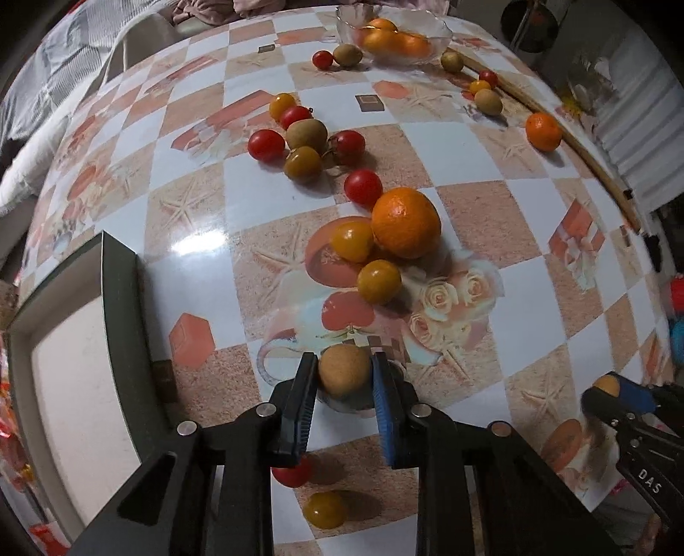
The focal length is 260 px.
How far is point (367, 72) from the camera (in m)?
0.19
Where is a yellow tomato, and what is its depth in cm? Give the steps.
Position in the image: (378, 282)
Edge pixels: (361, 296), (396, 266)
Size in the image = √((396 - 361)² + (296 - 266)²) = 46 px
Physical size ≈ 2.2 cm
Depth = focal length × physical size / size in the image = 260 × 2.2 / 46 = 12.4 cm
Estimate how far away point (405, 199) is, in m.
0.12
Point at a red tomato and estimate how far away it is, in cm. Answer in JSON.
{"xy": [362, 184], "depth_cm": 13.4}
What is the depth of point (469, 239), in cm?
14.7
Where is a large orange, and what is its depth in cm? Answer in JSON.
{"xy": [405, 220], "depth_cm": 11.4}
